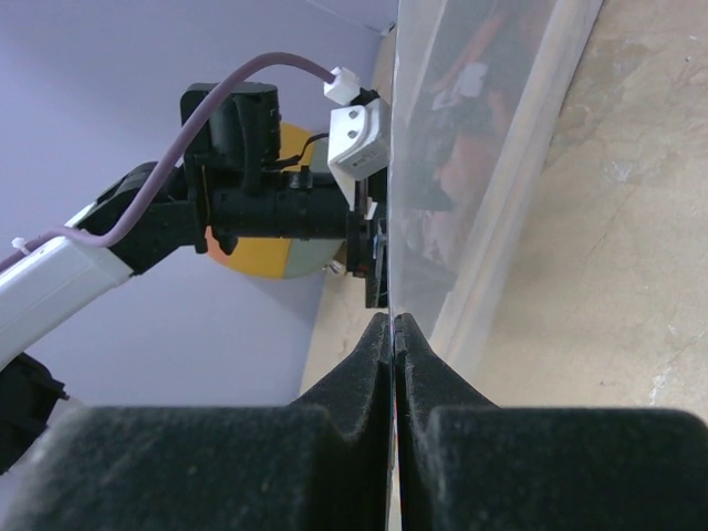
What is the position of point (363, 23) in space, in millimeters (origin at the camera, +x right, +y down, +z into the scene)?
(19, -454, 907)

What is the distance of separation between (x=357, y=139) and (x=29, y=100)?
679mm

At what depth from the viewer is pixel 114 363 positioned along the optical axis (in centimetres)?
80.5

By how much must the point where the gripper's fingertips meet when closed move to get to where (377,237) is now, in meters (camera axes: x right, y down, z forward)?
(0.006, -0.039, 0.211)

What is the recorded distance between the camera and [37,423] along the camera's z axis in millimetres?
446

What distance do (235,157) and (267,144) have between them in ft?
0.08

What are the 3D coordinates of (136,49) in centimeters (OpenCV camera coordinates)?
(-34.5, -34.6, 80.3)

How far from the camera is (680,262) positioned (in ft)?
0.77

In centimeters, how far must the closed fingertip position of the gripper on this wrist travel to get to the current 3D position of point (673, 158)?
21.1

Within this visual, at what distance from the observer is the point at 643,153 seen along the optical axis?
27.3 centimetres

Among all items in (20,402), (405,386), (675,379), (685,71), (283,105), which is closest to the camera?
(405,386)

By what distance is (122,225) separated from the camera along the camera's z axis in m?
0.35

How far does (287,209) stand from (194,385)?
568 mm

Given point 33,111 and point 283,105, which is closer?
point 33,111

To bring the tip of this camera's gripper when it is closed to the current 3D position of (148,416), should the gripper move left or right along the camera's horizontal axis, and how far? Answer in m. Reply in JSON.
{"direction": "left", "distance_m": 0.027}

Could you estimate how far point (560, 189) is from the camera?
1.095ft

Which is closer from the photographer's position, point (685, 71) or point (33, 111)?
point (685, 71)

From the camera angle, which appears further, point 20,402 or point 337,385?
point 20,402

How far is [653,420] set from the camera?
31mm

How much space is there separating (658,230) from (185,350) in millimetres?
755

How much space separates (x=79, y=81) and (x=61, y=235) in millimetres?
522

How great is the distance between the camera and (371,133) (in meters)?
0.32

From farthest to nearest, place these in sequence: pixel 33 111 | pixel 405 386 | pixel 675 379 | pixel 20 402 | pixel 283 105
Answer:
pixel 283 105 → pixel 33 111 → pixel 20 402 → pixel 675 379 → pixel 405 386

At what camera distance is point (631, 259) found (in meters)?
0.26

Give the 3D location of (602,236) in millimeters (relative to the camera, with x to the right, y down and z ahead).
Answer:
(156, -19, 288)

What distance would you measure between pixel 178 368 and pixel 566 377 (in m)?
0.70

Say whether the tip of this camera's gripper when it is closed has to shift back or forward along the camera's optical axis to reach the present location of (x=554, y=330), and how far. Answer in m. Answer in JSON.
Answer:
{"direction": "forward", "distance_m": 0.161}
